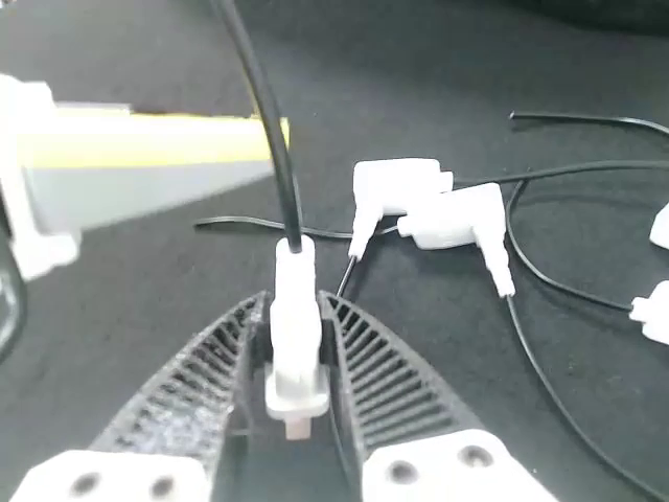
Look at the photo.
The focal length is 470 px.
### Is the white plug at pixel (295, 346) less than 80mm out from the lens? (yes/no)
No

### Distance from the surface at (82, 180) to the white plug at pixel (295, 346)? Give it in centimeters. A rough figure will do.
7cm

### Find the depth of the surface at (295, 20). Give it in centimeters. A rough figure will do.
44cm

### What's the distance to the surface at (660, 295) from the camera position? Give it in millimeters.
216mm

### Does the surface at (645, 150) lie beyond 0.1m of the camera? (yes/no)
Yes

